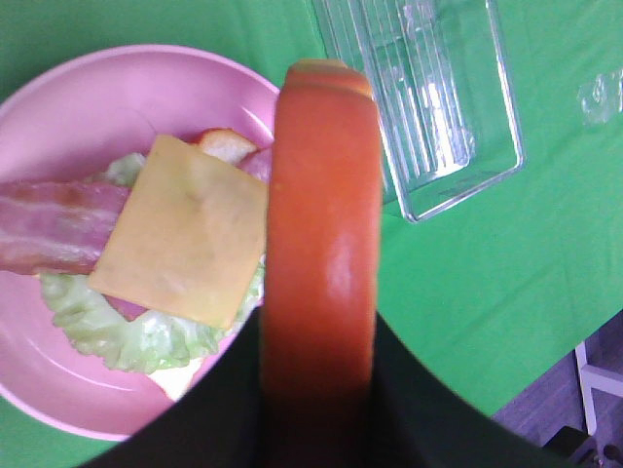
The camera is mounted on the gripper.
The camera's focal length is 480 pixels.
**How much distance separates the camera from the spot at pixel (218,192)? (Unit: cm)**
Around 26.2cm.

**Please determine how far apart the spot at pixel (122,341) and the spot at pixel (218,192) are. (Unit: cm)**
Around 9.0cm.

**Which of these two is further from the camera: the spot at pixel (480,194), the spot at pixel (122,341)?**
The spot at pixel (480,194).

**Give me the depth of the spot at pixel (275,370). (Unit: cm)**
Around 8.2cm.

